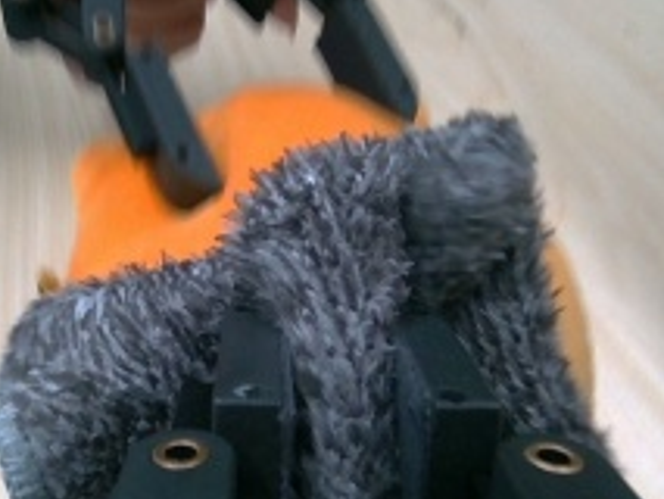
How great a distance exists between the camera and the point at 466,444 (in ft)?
0.232

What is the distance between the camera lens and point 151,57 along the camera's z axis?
158 millimetres

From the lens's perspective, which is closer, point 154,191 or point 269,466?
point 269,466

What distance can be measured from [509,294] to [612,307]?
171 millimetres

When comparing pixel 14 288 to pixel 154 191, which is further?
pixel 14 288

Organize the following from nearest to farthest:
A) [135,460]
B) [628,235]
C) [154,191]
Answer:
1. [135,460]
2. [154,191]
3. [628,235]

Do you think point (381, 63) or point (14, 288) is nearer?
point (381, 63)

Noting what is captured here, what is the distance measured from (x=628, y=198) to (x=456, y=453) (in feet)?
0.799

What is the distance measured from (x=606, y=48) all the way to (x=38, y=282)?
0.303 metres

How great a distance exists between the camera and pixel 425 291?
90 mm

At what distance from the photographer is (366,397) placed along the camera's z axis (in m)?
0.078

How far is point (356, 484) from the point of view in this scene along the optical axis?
0.075 m

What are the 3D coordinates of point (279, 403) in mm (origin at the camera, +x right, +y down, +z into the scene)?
(-5, 16, 67)

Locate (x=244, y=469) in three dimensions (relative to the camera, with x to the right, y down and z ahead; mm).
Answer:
(-9, 23, 68)

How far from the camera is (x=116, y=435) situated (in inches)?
3.10

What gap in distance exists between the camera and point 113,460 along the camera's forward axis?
79mm

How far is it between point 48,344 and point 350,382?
0.038 metres

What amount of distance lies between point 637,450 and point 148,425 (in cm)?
17.2

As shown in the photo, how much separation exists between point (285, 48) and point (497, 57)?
0.111 m

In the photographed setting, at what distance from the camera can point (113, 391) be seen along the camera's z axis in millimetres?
78

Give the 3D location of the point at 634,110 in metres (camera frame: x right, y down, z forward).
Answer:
(0.137, -0.063, 0.331)

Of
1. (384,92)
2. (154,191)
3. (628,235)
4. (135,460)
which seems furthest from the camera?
(628,235)

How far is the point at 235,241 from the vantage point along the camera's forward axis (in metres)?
0.088
